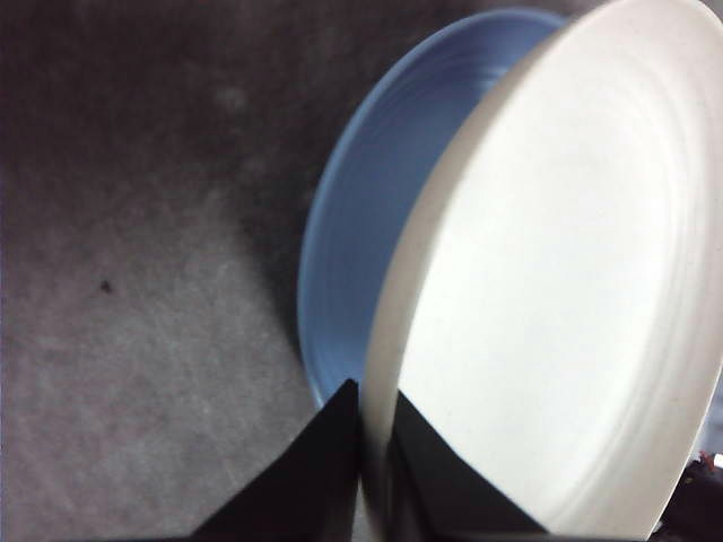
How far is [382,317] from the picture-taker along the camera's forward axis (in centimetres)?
9.2

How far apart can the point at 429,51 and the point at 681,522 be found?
1.404ft

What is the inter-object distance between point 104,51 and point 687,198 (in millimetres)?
208

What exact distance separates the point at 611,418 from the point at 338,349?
0.12 metres

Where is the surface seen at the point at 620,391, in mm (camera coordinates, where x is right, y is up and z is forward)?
(106, -51, 219)

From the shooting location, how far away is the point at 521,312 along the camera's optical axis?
0.15 meters

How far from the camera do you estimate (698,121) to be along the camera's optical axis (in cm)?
17.8

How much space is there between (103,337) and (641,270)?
195mm

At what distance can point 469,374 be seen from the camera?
143 millimetres

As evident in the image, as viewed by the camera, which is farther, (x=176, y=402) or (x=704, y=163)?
(x=704, y=163)

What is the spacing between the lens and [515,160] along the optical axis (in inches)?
5.03

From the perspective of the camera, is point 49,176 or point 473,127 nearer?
point 473,127

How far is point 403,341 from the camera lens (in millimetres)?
87

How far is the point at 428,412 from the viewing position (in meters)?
0.13

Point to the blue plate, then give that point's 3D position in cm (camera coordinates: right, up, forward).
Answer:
[362, 260], at (-0.3, 0.4, 19.4)

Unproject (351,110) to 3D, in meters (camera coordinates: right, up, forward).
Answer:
(-0.007, 0.059, 0.187)

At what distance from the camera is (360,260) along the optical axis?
0.19 m
